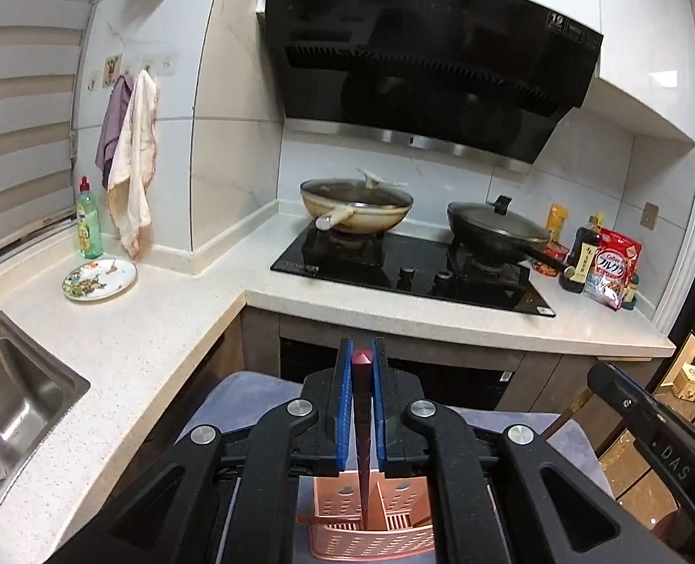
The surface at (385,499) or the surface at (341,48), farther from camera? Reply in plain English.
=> The surface at (341,48) is further.
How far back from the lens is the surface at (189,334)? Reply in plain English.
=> It's about 50.6 centimeters away.
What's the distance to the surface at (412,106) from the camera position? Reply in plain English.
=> It's 86.7 centimeters away.
